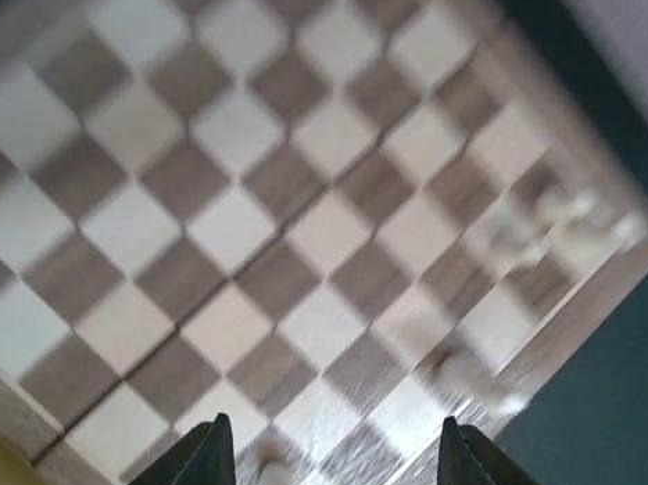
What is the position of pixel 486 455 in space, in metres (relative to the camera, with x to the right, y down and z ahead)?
(0.023, 0.030, 0.075)

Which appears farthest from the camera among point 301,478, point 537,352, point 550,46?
point 550,46

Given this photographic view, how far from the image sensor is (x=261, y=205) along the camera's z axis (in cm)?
23.9

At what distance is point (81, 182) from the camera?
22.7 cm

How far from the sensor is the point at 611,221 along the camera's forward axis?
269 millimetres

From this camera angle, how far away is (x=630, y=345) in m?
0.298

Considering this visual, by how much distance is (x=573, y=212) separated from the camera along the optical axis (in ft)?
0.803

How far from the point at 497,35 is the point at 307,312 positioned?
0.158 m

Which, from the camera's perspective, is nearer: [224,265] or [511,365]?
[224,265]

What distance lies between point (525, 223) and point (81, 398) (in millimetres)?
215

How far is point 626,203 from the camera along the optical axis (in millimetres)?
271

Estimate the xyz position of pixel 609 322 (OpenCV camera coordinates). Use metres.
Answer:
(0.159, 0.044, 0.296)

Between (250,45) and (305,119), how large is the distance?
0.130 feet

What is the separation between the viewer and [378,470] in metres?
0.248

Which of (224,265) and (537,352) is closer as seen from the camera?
(224,265)

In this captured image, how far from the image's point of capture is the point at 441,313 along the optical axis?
0.833 ft

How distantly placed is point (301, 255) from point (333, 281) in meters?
0.019

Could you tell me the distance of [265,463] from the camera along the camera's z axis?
239mm

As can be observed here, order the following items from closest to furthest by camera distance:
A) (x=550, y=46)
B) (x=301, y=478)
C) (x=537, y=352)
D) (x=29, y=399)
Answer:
(x=29, y=399) < (x=301, y=478) < (x=537, y=352) < (x=550, y=46)

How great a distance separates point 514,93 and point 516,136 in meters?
0.020

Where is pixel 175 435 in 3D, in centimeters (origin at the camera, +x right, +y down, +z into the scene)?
(-6.4, 8.3, 23.2)

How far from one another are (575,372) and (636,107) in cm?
15.1
